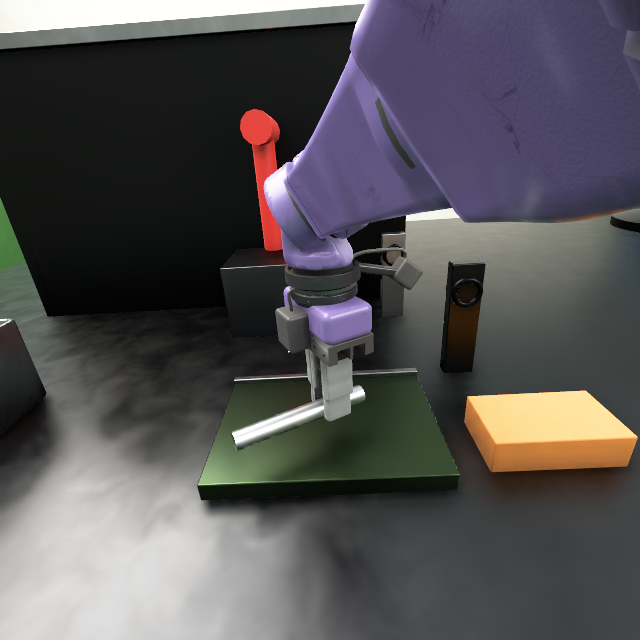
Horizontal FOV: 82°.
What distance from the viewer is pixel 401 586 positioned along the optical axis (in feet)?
0.949

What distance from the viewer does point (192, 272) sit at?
0.835 meters

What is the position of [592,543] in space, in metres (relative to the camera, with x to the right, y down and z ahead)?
(0.230, 0.189, 0.311)

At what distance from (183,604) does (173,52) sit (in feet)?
2.682

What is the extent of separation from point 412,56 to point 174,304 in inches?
34.61

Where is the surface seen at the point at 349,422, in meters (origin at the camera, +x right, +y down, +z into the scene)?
(0.035, 0.122, 0.436)

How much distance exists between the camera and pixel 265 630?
268 mm

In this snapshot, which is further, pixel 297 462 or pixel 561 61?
pixel 297 462

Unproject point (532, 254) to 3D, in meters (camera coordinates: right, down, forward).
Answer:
(0.642, -0.198, 1.112)

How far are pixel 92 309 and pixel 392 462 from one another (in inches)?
31.82

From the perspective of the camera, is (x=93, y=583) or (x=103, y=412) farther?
(x=103, y=412)

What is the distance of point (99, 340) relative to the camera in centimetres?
74.2

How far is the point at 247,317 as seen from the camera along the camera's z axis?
694mm

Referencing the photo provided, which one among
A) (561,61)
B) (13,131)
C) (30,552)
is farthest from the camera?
(13,131)

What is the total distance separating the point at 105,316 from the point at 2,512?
0.556 meters

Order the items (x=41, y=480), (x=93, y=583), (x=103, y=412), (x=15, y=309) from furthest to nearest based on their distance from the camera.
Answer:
(x=15, y=309)
(x=103, y=412)
(x=41, y=480)
(x=93, y=583)

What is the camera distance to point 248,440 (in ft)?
1.171

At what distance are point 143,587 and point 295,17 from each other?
821 mm

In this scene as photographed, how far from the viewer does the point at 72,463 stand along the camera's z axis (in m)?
0.434

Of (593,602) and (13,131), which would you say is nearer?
(593,602)

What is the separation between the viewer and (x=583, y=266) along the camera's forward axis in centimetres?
97.9

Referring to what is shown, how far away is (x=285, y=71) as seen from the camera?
67.8 cm

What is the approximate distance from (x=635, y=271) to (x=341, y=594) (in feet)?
3.447
